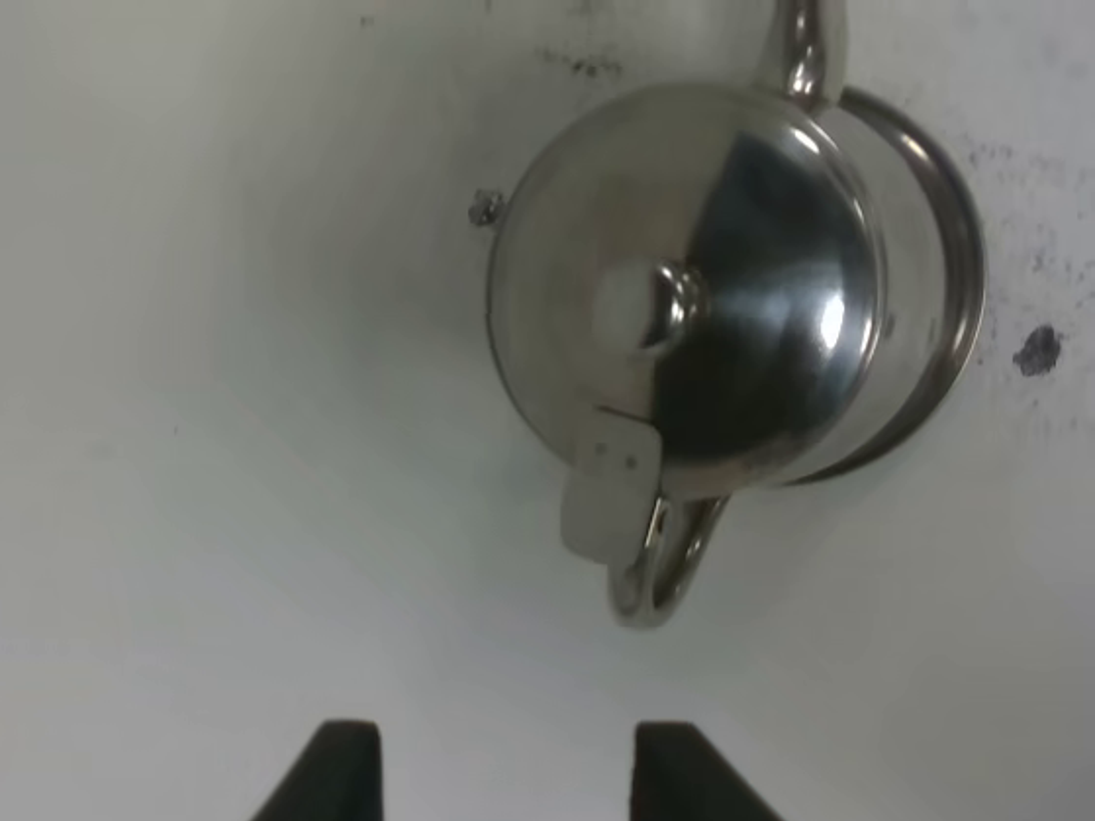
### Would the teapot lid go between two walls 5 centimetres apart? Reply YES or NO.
NO

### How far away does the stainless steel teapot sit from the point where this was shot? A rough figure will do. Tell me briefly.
The camera is separated from the stainless steel teapot by 21 centimetres.

